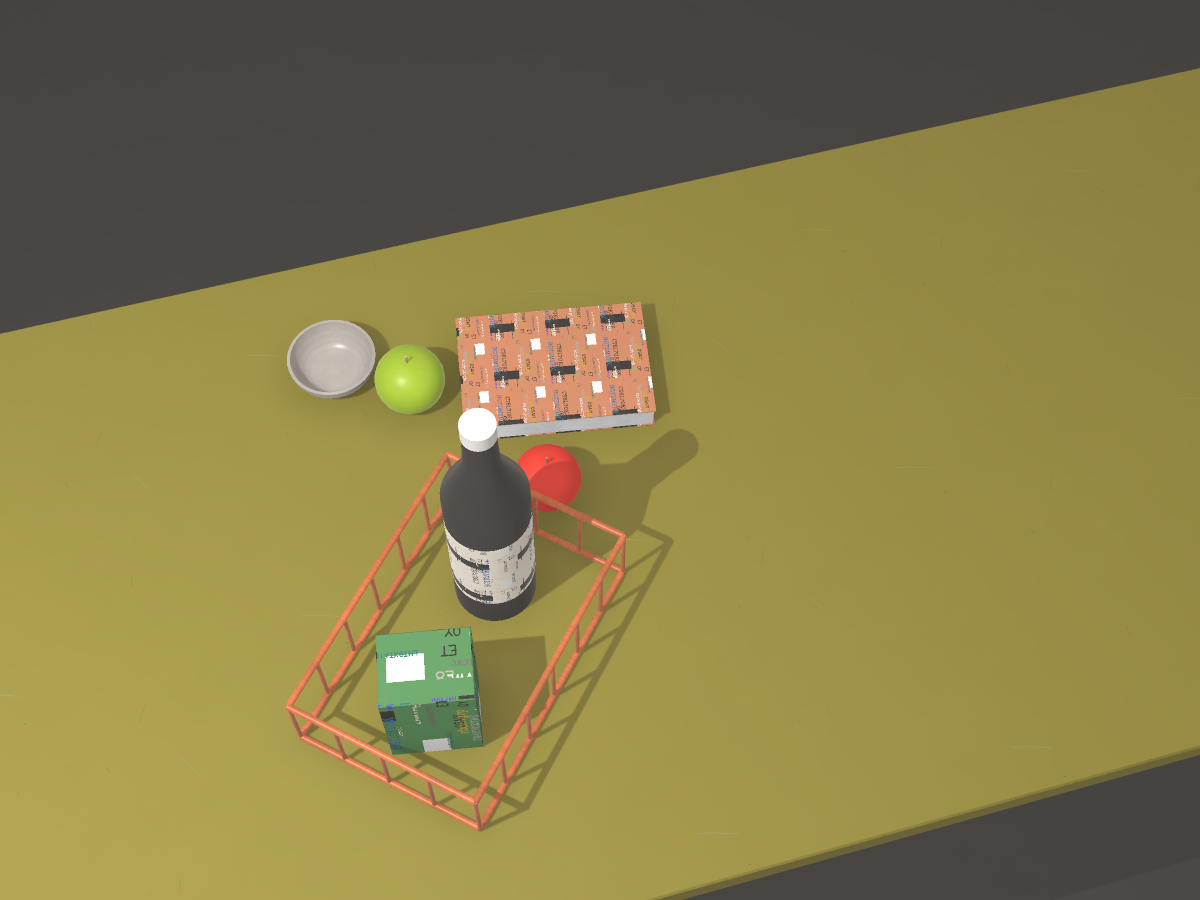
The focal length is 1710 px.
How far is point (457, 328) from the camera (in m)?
1.696
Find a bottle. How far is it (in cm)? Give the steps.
Position in the image: (488, 523)
Edges: (443, 517), (531, 511)
Size in pixels = √((531 − 443)² + (517 − 511)²) = 88 px
Real size ≈ 7.3 cm
Distance from the camera = focal length × real size ÷ size in pixels = 1710 × 7.3 ÷ 88 = 141.9 cm
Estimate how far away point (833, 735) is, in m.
1.524
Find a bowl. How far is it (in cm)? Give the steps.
Position in the image: (331, 358)
Edges: (287, 359), (374, 359)
Size in pixels = 374 − 287 = 87 px
Real size ≈ 8.5 cm
Distance from the camera = focal length × real size ÷ size in pixels = 1710 × 8.5 ÷ 87 = 167.1 cm
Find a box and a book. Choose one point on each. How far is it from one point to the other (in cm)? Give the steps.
Box: at (429, 690), depth ≈ 141.4 cm
Book: at (557, 369), depth ≈ 167.4 cm
Offset across the image ≈ 29.5 cm
Depth offset = 167.4 − 141.4 = 26.0 cm
Total distance = √(offset across the image² + depth offset²) = √(29.5² + 26.0²) = 39.3 cm
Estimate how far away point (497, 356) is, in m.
1.681
